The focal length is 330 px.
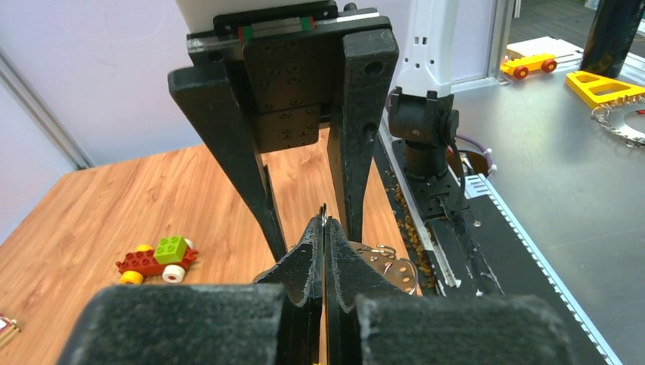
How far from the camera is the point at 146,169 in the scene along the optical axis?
0.715m

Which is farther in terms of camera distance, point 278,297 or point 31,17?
point 31,17

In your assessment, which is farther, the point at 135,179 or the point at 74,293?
the point at 135,179

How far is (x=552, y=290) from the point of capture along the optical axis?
0.354m

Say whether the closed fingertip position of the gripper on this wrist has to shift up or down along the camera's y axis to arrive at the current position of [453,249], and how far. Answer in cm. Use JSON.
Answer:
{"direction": "down", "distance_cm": 6.5}

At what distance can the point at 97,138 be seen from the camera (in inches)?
31.15

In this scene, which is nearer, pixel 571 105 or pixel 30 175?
pixel 571 105

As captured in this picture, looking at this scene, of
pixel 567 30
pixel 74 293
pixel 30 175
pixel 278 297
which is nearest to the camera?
pixel 278 297

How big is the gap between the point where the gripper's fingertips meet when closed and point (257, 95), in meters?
0.066

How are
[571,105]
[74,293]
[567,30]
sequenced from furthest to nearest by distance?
[567,30] → [571,105] → [74,293]

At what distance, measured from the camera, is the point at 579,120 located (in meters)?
0.573

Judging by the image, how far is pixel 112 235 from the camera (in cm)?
56.4

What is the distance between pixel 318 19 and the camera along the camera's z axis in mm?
131

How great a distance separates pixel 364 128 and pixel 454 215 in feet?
1.132

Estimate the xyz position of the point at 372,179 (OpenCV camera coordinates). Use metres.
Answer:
(0.074, -0.011, 0.555)

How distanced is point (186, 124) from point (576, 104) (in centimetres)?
82.5

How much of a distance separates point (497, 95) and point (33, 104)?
996 millimetres

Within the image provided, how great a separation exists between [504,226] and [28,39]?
0.918 m

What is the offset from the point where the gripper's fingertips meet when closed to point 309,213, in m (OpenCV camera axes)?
(-0.028, 0.026, 0.369)

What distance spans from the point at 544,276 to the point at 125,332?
0.436 metres

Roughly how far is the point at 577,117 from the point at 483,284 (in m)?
0.407

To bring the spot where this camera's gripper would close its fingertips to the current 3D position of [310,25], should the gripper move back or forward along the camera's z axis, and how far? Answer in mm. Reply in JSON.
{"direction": "back", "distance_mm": 22}

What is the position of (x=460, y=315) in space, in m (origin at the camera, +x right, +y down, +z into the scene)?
(0.013, 0.013, 0.033)

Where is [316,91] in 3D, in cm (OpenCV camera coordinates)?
(-0.6, -4.5, 15.8)

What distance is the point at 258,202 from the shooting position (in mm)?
162

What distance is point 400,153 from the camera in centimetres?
57.7

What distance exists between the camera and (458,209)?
1.501ft
